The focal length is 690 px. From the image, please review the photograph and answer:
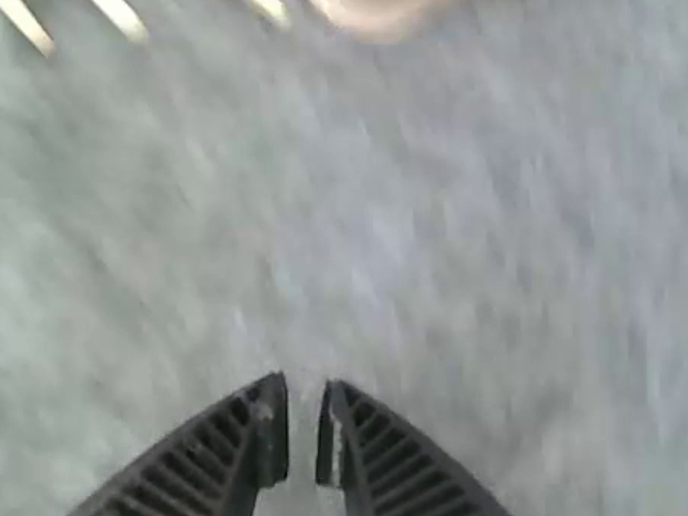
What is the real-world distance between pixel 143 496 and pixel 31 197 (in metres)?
0.09

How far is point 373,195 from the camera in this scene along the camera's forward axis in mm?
188

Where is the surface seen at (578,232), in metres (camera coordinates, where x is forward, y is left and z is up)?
(0.209, -0.070, 0.008)

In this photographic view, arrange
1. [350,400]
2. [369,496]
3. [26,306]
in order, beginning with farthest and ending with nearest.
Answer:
[26,306] → [350,400] → [369,496]

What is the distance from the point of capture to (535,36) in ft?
0.75

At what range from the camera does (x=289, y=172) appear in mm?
181

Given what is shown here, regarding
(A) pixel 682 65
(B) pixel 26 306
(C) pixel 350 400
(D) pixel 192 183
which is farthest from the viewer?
(A) pixel 682 65

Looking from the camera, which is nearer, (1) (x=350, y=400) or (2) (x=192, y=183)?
(1) (x=350, y=400)

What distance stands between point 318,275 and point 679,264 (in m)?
0.12

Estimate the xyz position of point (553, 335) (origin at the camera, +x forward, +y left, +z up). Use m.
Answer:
(0.195, -0.059, -0.022)

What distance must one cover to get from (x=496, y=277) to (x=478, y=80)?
6.2cm

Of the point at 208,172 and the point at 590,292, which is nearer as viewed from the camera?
the point at 208,172

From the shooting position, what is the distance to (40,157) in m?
0.16

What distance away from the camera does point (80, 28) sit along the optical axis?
172 millimetres

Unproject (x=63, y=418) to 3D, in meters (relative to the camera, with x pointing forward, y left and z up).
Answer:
(0.144, 0.059, -0.034)

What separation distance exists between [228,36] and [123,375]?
0.09 m

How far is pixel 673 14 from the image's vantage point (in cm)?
25.7

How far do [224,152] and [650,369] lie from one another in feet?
0.45

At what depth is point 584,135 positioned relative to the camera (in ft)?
0.73

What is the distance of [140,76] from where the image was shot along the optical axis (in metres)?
0.17

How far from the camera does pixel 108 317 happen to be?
0.504ft

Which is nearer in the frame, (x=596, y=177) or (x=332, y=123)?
(x=332, y=123)

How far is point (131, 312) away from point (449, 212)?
90mm
